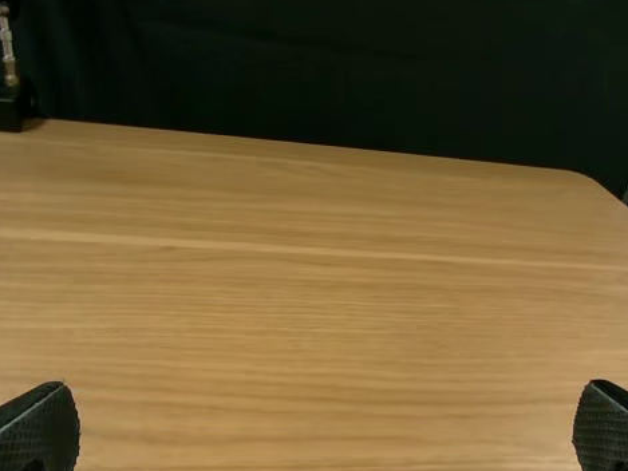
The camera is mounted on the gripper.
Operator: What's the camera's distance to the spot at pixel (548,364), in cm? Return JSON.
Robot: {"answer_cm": 34.9}
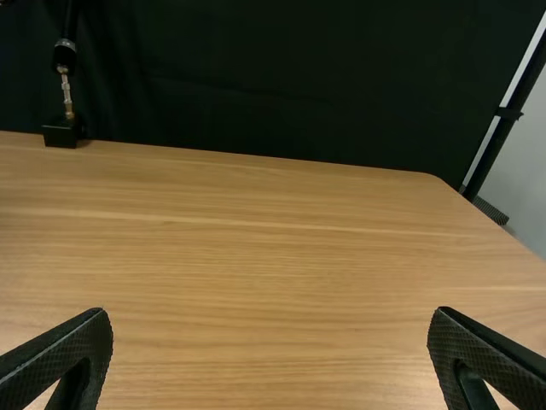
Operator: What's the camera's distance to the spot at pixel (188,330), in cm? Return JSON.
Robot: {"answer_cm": 27.2}
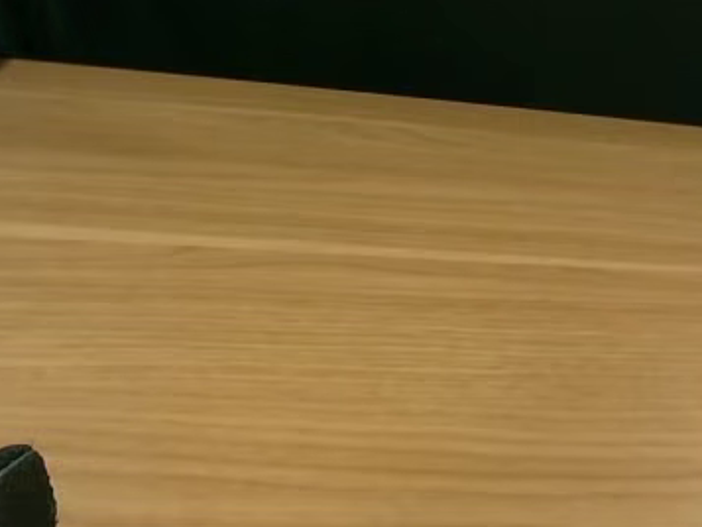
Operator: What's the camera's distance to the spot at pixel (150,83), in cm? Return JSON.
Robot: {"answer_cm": 57.4}
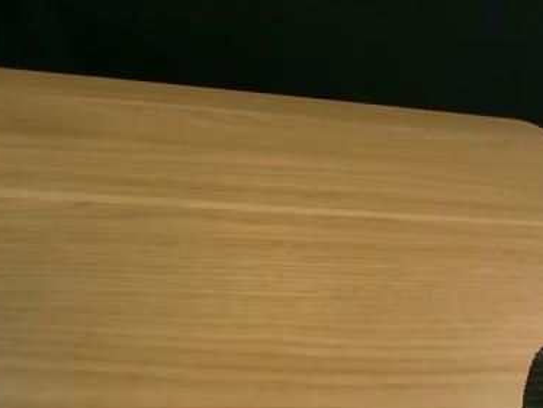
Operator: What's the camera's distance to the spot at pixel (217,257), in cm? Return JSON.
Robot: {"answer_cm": 37.0}
